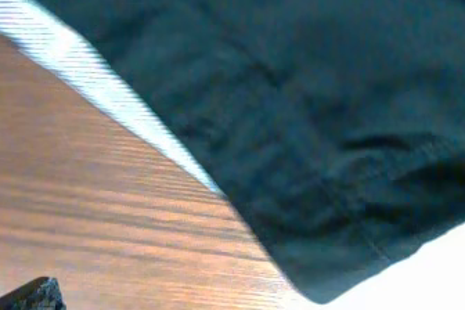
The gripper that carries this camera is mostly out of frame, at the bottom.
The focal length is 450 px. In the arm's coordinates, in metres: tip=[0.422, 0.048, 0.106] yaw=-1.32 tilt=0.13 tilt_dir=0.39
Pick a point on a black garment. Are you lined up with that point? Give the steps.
Black garment: at (377, 43)
Going straight down, the gripper lands at: (278, 141)
Error right in the image: about 0.041 m
Error up in the image: about 0.044 m
Image right, in the arm's axes = (cos(yaw), sin(yaw)) = (cos(-1.32), sin(-1.32)) = (0.248, -0.969)
Image up, in the arm's axes = (-sin(yaw), cos(yaw)) = (0.969, 0.248)
Move = error right * image right + error up * image up = 0.041 * (0.248, -0.969) + 0.044 * (0.969, 0.248) = (0.053, -0.029) m
New position = tip + move = (0.422, 0.048) + (0.053, -0.029) = (0.475, 0.019) m
Length of the move = sqrt(0.053^2 + (-0.029)^2) = 0.060 m
Lined up (within 0.02 m)? 0.060 >= 0.02, so no
